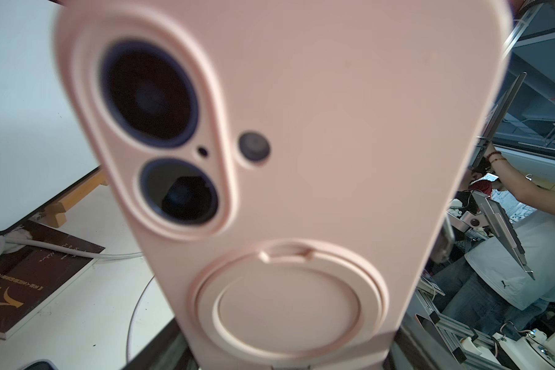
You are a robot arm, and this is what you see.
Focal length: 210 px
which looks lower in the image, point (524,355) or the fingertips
Point (524,355) is lower in the image.
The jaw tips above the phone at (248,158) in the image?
No.
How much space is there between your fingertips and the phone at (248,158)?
The fingertips are 0.077 meters from the phone at (248,158).
